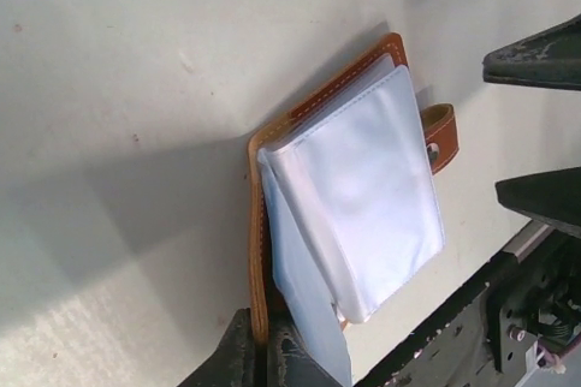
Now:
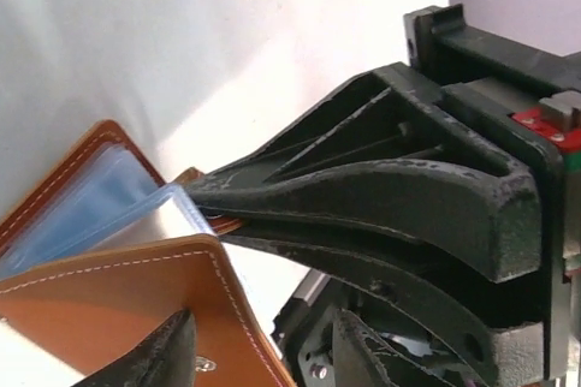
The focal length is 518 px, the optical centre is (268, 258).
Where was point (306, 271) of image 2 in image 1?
[525, 223]
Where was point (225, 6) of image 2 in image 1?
out of view
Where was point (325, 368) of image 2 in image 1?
[524, 331]
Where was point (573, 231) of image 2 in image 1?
out of view
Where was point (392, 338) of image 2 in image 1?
out of view
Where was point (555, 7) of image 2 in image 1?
out of view
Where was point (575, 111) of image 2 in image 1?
out of view
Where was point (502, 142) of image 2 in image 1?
out of view
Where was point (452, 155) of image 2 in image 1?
out of view
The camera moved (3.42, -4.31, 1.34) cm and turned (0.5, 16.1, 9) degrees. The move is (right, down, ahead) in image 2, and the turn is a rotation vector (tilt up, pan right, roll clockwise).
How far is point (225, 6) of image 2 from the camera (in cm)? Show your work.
In image 1: out of view, so can't triangulate
Depth ≈ 22.7 cm
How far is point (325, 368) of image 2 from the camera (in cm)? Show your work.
In image 1: (524, 331)
Lens distortion: small
Without the rotation = (524, 331) rotated by (-0.5, -16.1, -9) degrees = (369, 302)
Disparity in y = 302 − 368 = -66 px
Pixels from centre = 302 − 258 = 44 px
Depth = (focal length × move down − pixels from centre × move ahead) / disparity = (518 × (-4.31) − 44 × 1.34) / (-66) = (-2232.58 − 58.96) / (-66) = -2291.54 / (-66) = 34.7 cm
